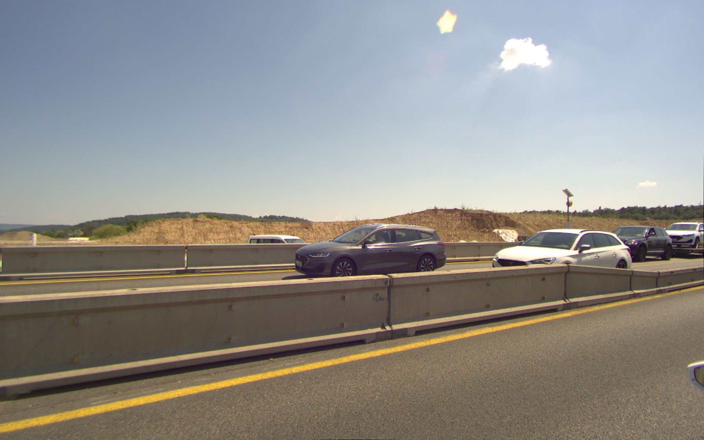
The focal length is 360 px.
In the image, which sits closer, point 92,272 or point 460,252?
point 92,272

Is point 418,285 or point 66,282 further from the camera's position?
point 66,282

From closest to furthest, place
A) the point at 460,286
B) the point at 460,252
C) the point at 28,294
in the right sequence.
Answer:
the point at 460,286 → the point at 28,294 → the point at 460,252

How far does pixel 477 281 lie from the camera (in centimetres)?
567

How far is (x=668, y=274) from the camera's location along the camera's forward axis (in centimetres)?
924

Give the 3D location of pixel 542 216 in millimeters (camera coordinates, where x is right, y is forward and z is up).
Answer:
(36517, 70365, 1127)

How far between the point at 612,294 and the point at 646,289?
1.57 meters

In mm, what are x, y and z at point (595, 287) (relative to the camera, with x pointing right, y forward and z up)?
(4924, 7386, -1281)

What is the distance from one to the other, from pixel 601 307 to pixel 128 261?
36.4ft

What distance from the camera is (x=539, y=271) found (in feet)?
21.1

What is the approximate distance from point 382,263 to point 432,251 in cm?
182

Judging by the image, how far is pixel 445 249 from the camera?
1097cm

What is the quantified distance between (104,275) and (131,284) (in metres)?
1.77

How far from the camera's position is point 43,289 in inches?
287

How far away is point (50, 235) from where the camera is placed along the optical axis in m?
47.8

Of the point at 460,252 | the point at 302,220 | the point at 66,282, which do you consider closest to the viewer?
the point at 66,282

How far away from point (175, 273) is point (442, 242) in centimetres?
761

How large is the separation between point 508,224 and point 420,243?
58.0 meters

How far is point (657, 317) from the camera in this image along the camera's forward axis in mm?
6005

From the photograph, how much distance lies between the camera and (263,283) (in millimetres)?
8666

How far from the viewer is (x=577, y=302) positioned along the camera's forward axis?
6903 mm

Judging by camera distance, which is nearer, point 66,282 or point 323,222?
point 66,282

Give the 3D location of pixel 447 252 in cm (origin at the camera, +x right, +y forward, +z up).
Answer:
(281, 1091, -87)
